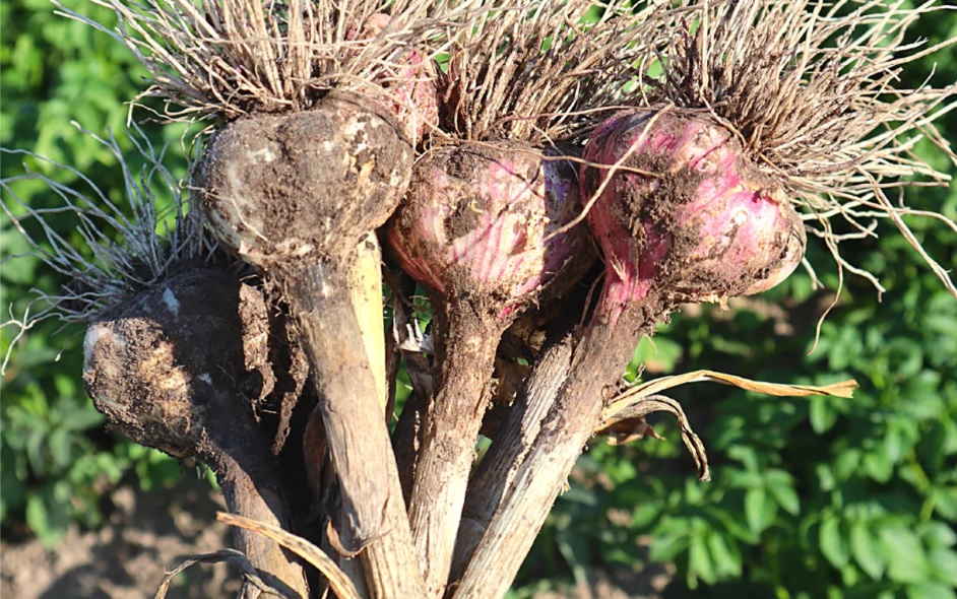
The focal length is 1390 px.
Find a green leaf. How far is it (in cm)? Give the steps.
Pixel: (867, 549)
Opposite edges: (855, 522), (878, 579)
Apparent span = √((878 − 855)² + (579 − 522)²) = 61 px
True span ≈ 3.5 cm
Depth = focal length × true span / apparent span = 1390 × 3.5 / 61 = 79.8 cm
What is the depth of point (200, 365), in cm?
44.8
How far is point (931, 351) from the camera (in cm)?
80.9
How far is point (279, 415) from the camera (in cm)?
45.6
